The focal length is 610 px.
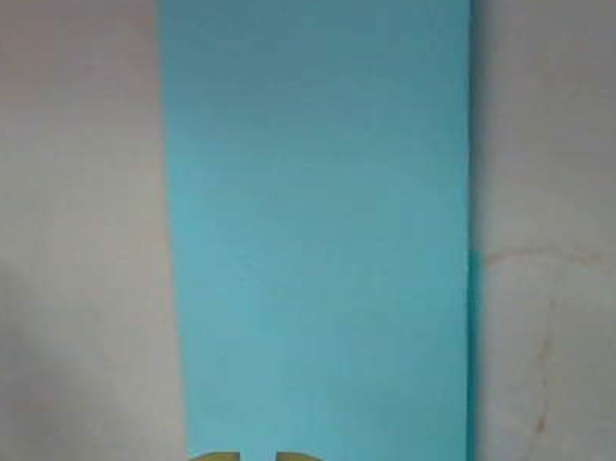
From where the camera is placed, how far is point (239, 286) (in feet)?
0.57

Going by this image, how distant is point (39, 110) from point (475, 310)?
0.18m

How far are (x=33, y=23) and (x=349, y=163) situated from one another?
15.3 centimetres

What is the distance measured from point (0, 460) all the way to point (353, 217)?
26.7 cm

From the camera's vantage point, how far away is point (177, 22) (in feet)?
0.58

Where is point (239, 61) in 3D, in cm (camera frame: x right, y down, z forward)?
(-1.9, -4.5, 16.3)

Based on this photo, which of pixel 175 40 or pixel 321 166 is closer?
pixel 321 166

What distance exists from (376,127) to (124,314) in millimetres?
121

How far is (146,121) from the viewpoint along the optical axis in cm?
19.1

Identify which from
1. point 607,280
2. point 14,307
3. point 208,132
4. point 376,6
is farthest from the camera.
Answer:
point 14,307

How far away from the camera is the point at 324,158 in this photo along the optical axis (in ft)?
0.49

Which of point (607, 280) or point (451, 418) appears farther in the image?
point (451, 418)

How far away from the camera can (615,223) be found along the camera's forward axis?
11.3cm

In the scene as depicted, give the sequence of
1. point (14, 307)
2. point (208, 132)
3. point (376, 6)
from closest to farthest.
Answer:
point (376, 6) → point (208, 132) → point (14, 307)

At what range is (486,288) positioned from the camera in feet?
0.42

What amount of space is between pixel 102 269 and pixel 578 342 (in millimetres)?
160

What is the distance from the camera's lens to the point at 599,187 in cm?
11.4

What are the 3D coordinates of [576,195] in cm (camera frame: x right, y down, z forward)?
(4.9, -0.6, 11.6)

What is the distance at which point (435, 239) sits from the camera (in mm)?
135

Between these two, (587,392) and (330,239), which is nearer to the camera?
(587,392)

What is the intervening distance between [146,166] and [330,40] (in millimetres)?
79

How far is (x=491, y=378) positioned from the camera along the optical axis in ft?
0.43

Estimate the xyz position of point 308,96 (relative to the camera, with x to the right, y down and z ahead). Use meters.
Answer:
(0.000, -0.032, 0.151)
